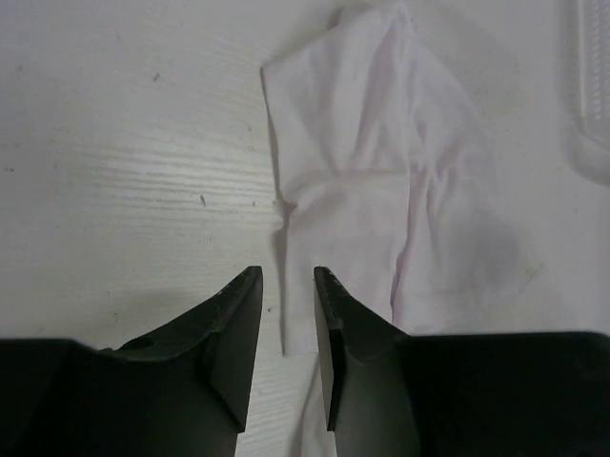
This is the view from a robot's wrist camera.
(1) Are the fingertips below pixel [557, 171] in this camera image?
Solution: Yes.
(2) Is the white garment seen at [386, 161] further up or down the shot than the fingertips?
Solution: In the shot, the white garment seen at [386, 161] appears further up.
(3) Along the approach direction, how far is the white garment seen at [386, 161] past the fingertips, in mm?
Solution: Projected onto the approach axis, the distance from the fingertips to the white garment seen at [386, 161] comes to 134 millimeters.
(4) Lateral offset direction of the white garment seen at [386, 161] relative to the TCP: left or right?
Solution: To bring the tool in line with the white garment seen at [386, 161], nudge it right.
